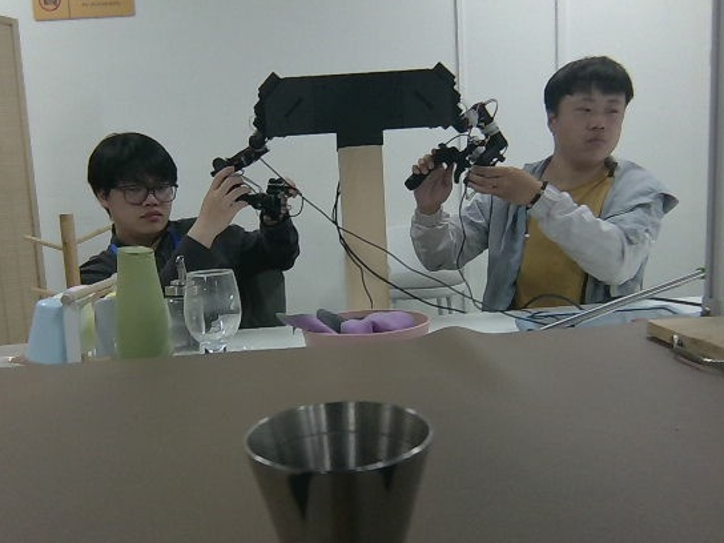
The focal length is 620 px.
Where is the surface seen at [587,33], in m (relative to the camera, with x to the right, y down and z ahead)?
(0.941, -0.993, 2.650)

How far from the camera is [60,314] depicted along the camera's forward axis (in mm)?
848

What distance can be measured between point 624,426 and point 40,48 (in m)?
2.677

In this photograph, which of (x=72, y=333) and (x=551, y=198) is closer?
(x=72, y=333)

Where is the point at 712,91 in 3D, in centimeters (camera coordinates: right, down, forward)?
(41.5, -21.4, 75.4)

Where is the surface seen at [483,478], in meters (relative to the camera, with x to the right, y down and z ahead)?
(0.077, 0.132, 0.393)

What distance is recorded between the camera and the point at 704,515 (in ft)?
1.100

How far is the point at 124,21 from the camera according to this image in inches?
97.31

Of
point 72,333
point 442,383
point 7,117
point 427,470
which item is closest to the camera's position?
point 427,470

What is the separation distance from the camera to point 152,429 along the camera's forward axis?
1.680 feet

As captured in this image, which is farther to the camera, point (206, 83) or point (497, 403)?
point (206, 83)

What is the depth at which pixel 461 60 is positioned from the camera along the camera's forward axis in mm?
2621

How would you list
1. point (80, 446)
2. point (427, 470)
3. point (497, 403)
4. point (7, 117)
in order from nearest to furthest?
point (427, 470) → point (80, 446) → point (497, 403) → point (7, 117)

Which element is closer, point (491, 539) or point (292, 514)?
point (292, 514)

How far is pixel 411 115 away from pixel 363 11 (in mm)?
1418

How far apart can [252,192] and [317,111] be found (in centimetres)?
22.1

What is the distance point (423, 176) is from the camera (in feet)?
4.273

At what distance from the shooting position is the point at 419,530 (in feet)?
1.094

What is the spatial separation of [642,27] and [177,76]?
1.941 m

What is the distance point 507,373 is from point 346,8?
2249 mm

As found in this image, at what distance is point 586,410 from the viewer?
19.94 inches

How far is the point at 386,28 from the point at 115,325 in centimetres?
209.6

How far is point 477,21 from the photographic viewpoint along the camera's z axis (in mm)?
2603
